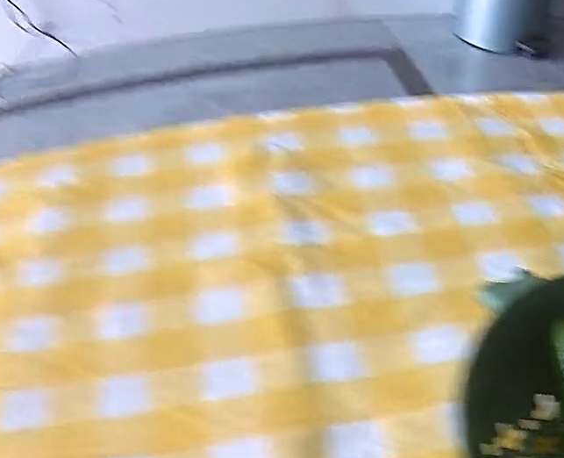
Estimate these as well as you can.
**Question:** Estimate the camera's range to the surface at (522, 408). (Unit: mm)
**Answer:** Approx. 316 mm.

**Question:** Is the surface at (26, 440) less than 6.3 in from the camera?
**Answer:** No.

